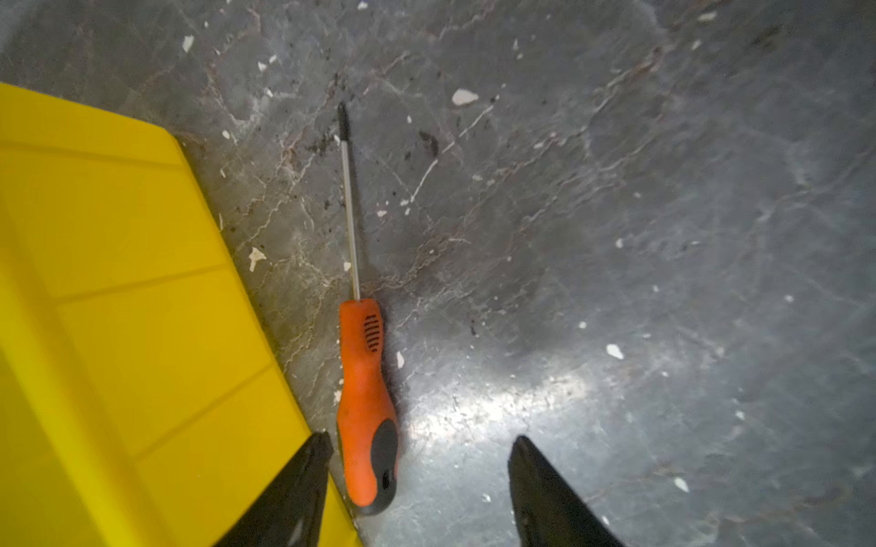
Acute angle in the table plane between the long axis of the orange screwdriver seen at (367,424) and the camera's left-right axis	80 degrees
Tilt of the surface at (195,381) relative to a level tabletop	90 degrees
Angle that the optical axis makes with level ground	75 degrees
